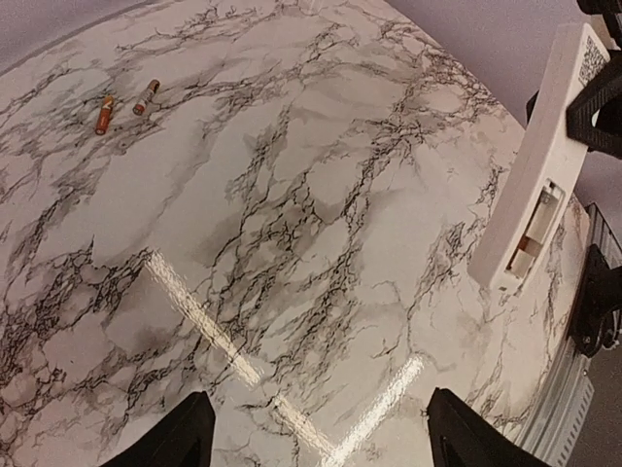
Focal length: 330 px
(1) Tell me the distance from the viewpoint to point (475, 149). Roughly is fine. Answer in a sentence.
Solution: I'd estimate 40 cm.
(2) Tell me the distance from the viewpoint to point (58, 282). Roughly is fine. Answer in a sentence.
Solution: I'd estimate 20 cm.
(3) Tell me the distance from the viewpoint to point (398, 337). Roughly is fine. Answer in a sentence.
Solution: I'd estimate 27 cm.
